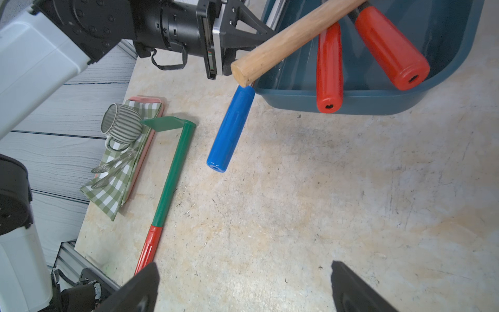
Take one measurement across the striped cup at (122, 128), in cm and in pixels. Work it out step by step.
Actual span ≈ 11.2 cm
Edges: (101, 124), (141, 132)
Apparent span = sqrt((141 - 101)^2 + (132 - 124)^2) = 41 px
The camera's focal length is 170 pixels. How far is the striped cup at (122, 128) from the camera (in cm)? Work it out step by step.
Distance = focal length * actual span / apparent span = 170 * 11.2 / 41 = 46.4 cm
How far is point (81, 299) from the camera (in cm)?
37.4
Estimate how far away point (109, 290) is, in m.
0.401
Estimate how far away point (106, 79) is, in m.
0.693
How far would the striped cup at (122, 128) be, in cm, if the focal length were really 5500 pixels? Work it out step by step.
Distance = focal length * actual span / apparent span = 5500 * 11.2 / 41 = 1502.4 cm
